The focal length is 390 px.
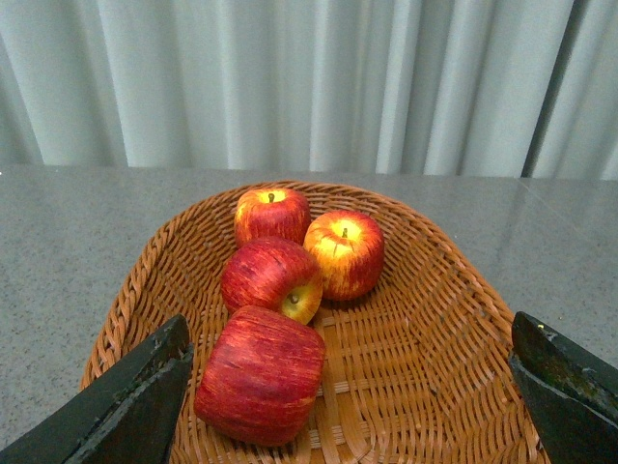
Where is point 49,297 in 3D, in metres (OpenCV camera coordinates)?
(-0.230, 0.053, 0.339)

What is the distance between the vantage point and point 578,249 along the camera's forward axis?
431 millimetres

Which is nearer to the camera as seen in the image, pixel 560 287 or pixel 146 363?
pixel 146 363

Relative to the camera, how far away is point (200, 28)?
0.55m

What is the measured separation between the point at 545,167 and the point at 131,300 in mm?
652

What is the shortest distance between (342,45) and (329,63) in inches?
1.22

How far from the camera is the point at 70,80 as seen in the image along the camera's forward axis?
0.58 metres

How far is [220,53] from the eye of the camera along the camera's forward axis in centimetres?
54.4

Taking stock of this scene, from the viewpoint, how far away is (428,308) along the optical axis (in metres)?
0.29

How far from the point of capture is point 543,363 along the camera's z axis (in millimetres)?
84

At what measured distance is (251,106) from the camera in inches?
23.17

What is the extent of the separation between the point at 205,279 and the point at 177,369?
0.26m

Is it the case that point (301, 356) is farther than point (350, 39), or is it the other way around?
point (350, 39)

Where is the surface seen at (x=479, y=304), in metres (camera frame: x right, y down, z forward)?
(0.112, 0.043, 0.251)

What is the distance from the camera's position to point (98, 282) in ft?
1.18

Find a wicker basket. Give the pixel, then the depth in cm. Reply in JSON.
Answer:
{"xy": [426, 367], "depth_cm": 26.5}

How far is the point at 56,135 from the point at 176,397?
66.2cm

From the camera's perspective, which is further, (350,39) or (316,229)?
(350,39)
